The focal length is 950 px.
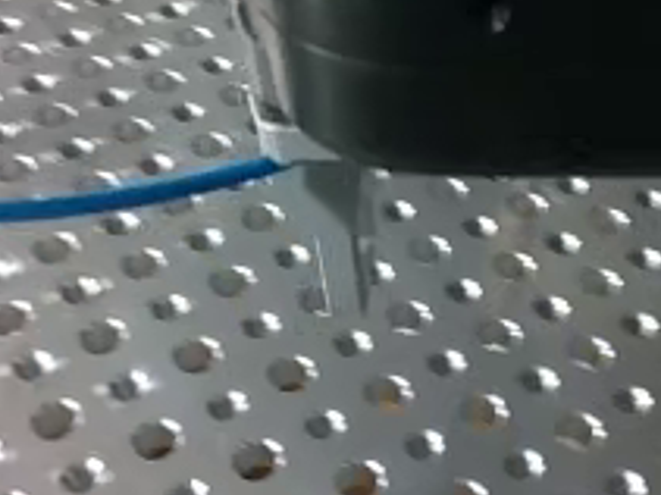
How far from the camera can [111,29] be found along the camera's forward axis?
0.901 ft

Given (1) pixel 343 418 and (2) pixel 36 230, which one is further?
(2) pixel 36 230

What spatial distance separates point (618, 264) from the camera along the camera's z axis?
214 mm

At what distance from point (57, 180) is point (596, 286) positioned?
0.421ft

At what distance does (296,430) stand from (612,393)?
0.065 metres

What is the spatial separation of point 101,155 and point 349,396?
91 millimetres

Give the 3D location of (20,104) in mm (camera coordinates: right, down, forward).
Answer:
(-77, -36, 252)

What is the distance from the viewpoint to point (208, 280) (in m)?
0.214

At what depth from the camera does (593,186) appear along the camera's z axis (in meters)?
0.230

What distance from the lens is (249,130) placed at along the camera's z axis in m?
0.246

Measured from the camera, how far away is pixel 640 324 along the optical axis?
0.204 m

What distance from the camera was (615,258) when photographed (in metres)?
0.215

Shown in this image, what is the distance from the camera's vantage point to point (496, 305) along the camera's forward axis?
0.680ft

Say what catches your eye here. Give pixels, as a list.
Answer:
- blue cable (26, 208)

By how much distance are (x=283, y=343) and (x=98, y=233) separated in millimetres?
52

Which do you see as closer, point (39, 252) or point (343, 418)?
point (343, 418)

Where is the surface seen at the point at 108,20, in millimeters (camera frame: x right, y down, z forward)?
(-61, -63, 275)

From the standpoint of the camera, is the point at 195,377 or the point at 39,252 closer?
the point at 195,377
